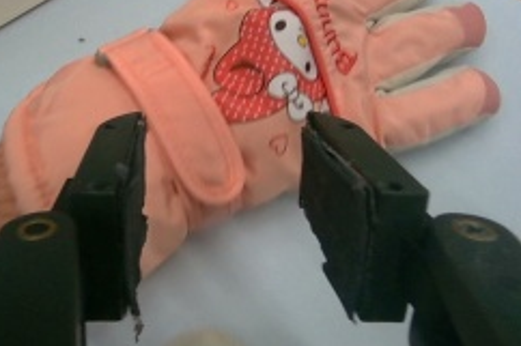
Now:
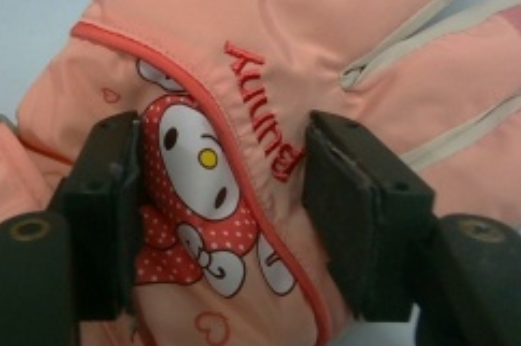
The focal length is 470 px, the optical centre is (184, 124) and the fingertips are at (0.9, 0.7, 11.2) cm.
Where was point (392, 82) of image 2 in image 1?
[396, 31]
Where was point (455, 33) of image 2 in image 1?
[427, 13]
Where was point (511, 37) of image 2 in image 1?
[454, 20]
